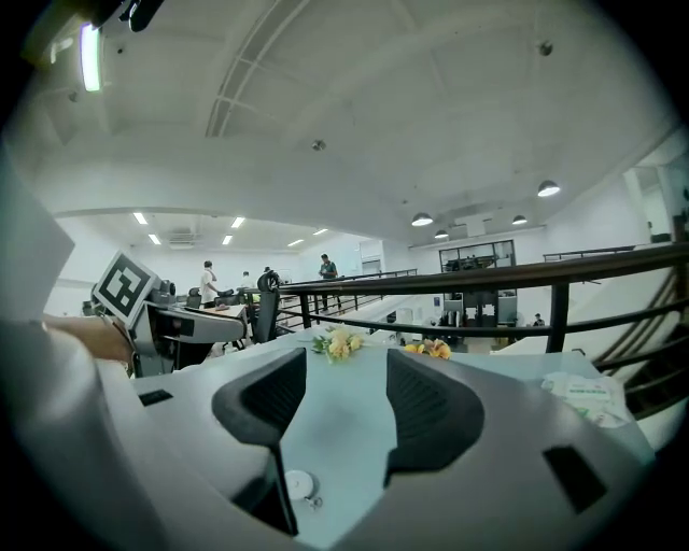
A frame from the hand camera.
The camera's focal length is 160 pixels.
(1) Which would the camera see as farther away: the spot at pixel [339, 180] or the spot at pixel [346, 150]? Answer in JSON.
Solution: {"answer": "spot at pixel [339, 180]"}
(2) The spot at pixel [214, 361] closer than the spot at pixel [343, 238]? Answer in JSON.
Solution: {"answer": true}
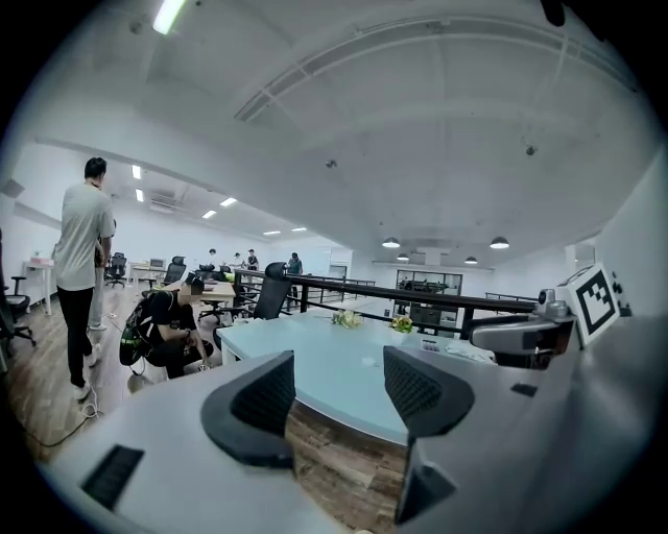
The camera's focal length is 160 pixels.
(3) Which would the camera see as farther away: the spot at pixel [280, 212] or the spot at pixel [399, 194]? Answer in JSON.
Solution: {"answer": "spot at pixel [399, 194]"}
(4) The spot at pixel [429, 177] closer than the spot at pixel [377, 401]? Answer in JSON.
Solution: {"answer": false}
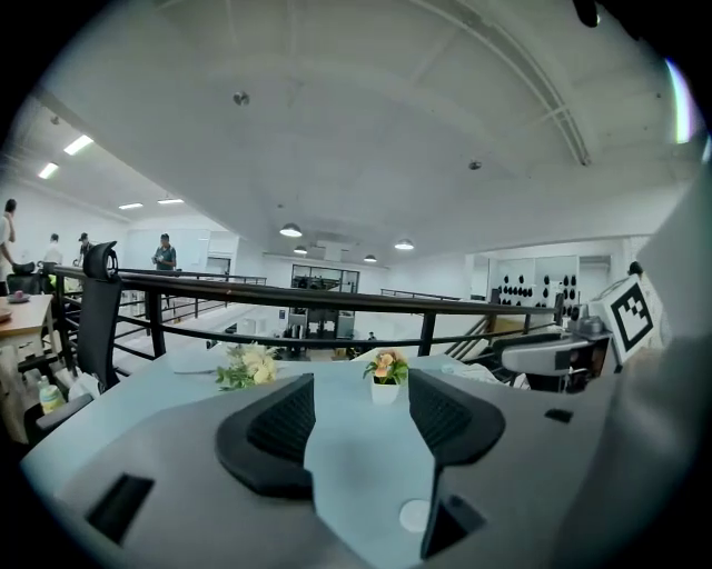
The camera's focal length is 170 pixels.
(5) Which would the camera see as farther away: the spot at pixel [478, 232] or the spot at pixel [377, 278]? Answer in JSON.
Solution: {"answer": "spot at pixel [377, 278]"}
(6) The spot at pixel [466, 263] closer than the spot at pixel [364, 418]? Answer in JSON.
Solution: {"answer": false}
